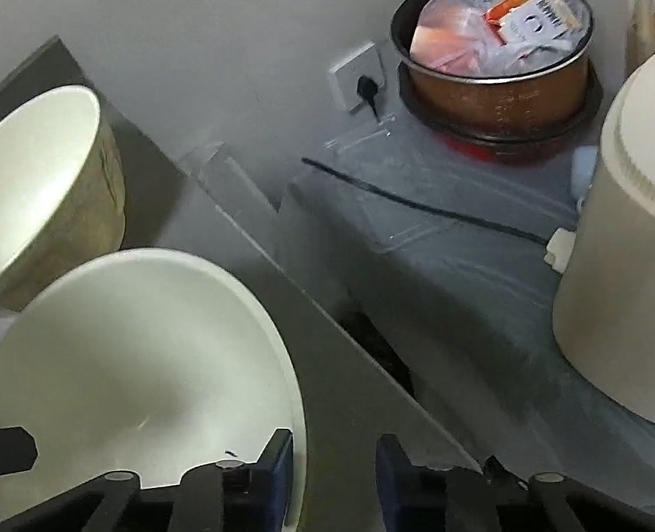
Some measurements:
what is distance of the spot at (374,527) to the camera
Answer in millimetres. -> Estimated at 177 mm.
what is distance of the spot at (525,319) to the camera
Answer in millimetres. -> Estimated at 447 mm.
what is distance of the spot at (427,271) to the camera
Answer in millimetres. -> Estimated at 499 mm.
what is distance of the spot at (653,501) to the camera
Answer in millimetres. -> Estimated at 354 mm.
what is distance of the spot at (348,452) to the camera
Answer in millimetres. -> Estimated at 194 mm.
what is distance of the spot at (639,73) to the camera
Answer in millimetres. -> Estimated at 272 mm.
